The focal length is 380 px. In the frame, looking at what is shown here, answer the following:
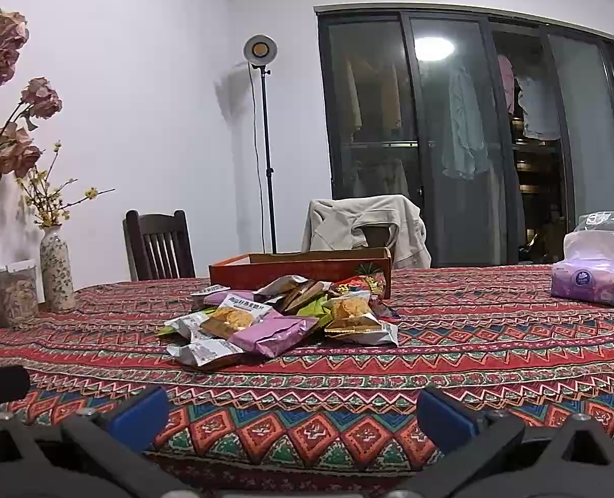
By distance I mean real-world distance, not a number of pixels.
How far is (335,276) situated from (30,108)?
691mm

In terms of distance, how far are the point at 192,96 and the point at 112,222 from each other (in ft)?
3.006

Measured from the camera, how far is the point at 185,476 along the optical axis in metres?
0.214

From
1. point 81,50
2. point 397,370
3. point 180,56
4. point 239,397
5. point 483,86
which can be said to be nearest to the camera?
point 239,397

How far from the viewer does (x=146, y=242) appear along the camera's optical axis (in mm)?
1222

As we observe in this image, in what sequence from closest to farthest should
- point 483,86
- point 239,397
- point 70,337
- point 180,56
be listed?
point 239,397, point 70,337, point 180,56, point 483,86

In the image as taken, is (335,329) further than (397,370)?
Yes

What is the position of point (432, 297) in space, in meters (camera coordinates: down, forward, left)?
(0.076, 0.601, -0.209)

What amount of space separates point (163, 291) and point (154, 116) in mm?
863

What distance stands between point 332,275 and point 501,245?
202.4cm

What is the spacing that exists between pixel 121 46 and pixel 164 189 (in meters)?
0.606

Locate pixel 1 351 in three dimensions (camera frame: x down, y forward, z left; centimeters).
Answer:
(13.4, 41.3, 45.4)

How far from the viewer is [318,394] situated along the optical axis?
283 millimetres

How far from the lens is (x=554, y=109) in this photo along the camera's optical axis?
2.544 m

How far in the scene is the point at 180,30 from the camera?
61.23 inches

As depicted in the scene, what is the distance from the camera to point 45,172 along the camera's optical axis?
661 millimetres

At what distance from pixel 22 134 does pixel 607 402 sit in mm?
784

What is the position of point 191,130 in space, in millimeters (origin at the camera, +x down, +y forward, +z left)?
(-581, 1699, 542)

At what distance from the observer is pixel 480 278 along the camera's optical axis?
0.754 metres

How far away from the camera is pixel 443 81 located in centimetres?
220.0

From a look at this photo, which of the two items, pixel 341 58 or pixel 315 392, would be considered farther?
pixel 341 58

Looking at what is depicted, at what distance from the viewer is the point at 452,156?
2.274 metres

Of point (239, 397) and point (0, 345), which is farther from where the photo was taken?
point (0, 345)
